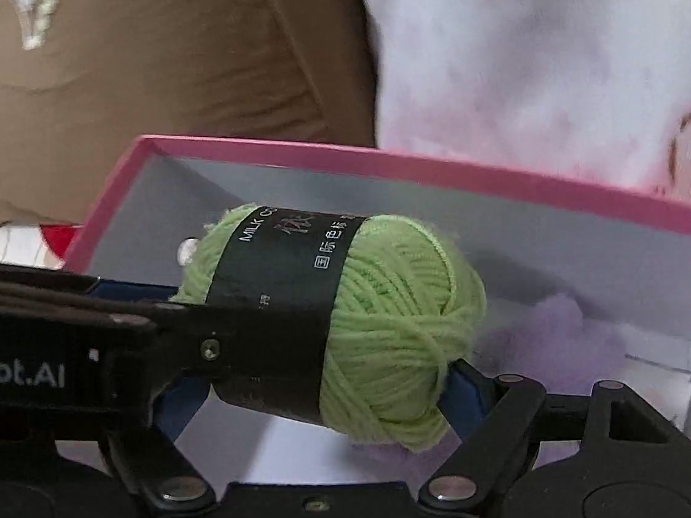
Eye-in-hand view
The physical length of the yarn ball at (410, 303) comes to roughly 66 mm.
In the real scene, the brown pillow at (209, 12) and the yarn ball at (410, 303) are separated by 170 mm, point to point.
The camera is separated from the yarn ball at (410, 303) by 122 mm.
